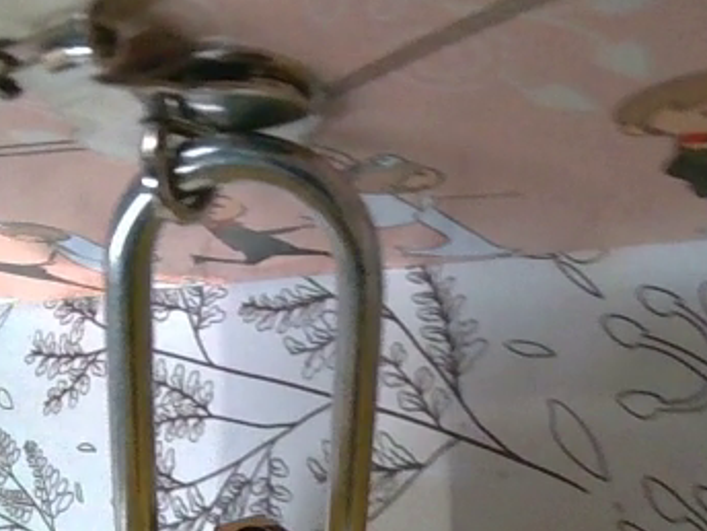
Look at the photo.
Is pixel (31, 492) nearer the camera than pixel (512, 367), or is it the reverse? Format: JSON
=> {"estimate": "pixel (512, 367)"}
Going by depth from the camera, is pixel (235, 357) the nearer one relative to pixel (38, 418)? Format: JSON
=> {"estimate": true}
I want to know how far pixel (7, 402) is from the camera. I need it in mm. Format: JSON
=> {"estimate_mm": 162}
